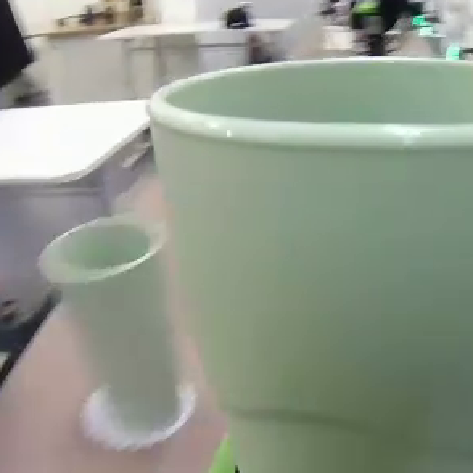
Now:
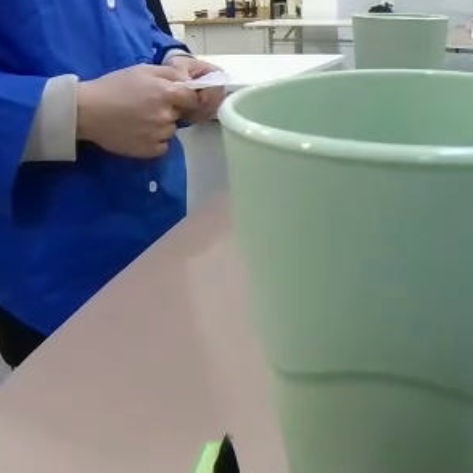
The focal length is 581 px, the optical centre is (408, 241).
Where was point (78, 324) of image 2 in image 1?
out of view
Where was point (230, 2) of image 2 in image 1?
[90, 9]
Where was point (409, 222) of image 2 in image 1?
moved
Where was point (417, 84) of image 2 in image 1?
moved
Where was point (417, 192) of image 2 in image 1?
moved
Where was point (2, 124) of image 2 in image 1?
out of view
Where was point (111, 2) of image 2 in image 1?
out of view
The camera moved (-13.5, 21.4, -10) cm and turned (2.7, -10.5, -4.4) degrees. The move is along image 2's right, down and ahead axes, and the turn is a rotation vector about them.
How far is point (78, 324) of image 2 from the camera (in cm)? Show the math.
Same point in image 1: out of view, so can't triangulate
Depth ≈ 30.4 cm
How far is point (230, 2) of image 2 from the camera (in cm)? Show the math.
Same point in image 1: (90, 9)
Lens distortion: too large to triangulate
Depth ≈ 388.6 cm
